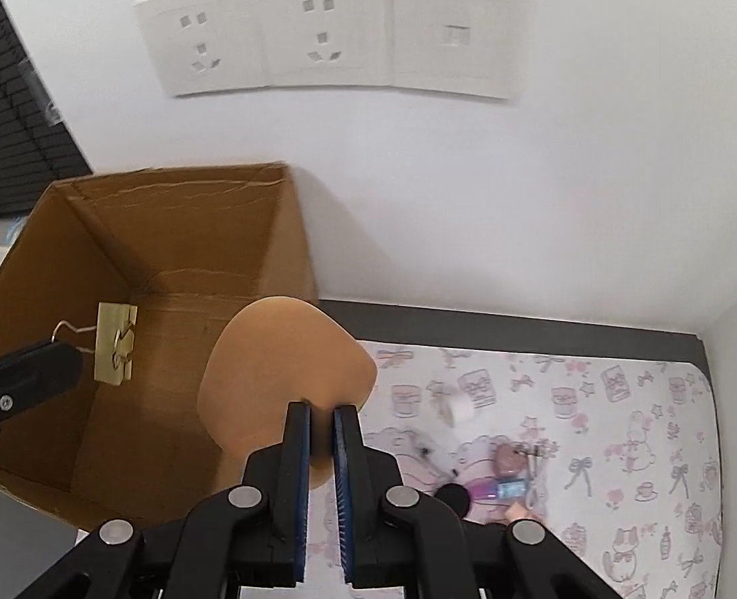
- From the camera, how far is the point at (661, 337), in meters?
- Roughly 0.475 meters.
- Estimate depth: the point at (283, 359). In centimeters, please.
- Roughly 12.8 centimeters.
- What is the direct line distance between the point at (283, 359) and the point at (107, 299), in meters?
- Roughly 0.438 meters.
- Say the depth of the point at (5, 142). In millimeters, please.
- Roughly 346 millimeters.
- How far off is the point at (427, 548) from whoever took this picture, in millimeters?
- Roughly 65 millimeters.
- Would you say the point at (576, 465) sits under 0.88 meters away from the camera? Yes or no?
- Yes.
